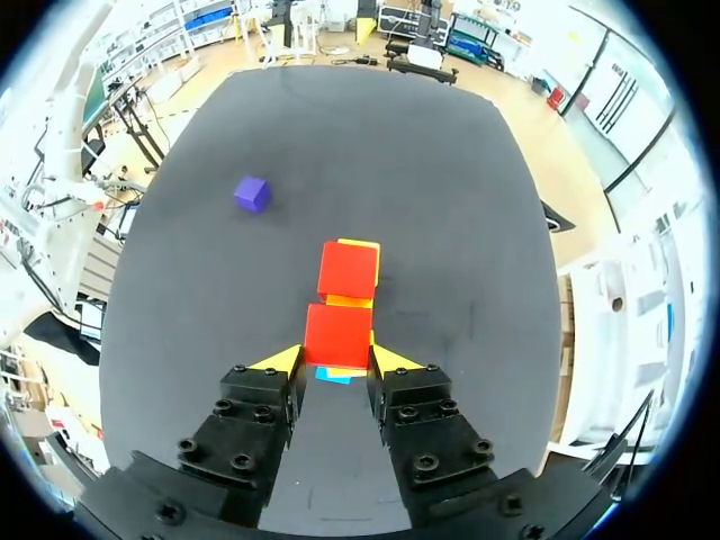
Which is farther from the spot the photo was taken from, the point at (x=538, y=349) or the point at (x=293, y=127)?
the point at (x=293, y=127)
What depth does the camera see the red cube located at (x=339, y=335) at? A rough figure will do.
4 in
